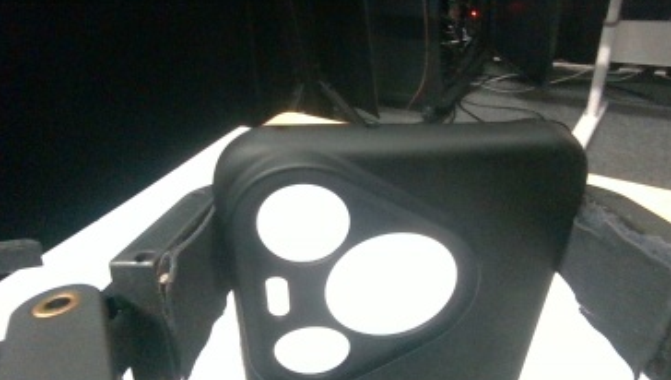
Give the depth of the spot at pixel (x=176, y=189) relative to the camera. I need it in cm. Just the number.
54.6

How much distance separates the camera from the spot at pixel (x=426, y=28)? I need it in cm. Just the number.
139.3

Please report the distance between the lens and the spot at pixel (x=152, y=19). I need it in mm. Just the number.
1099

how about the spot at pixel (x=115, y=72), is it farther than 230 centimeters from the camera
No

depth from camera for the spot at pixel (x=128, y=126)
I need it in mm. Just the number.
1111

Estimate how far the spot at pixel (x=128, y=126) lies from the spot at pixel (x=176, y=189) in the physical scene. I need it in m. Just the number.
0.686

